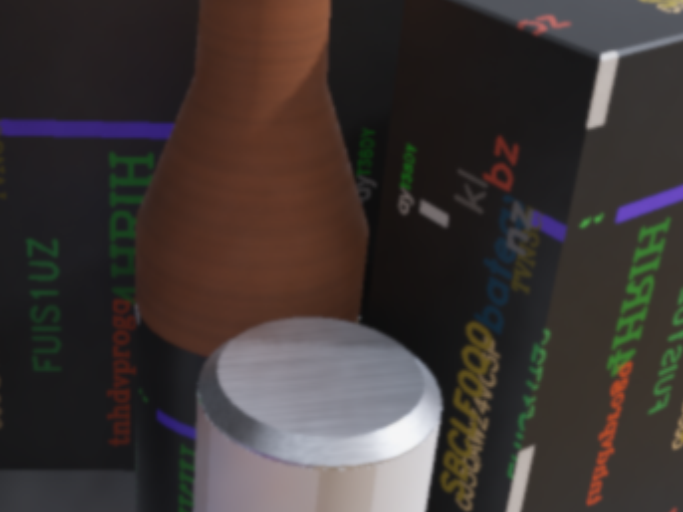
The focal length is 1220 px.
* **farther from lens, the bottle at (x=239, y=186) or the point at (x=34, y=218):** point at (x=34, y=218)
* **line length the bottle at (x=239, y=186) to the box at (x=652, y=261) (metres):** 0.10
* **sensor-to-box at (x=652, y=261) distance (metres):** 0.29
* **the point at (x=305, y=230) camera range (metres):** 0.29
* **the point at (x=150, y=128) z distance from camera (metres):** 0.37
